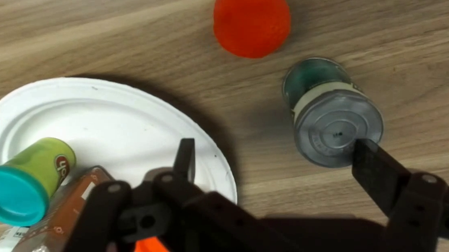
nearer the camera, the white plate at [123, 129] or the tin can at [337, 115]: tin can
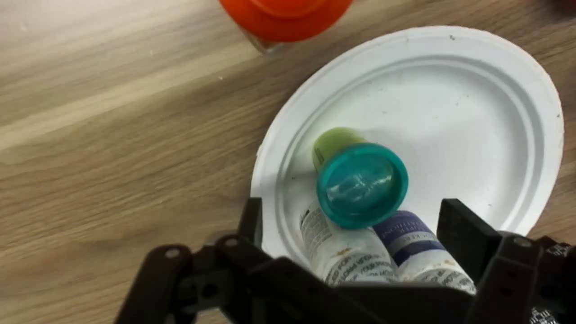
nearer the camera, the teal lid at [362, 177] or the red lid at [282, 20]: red lid
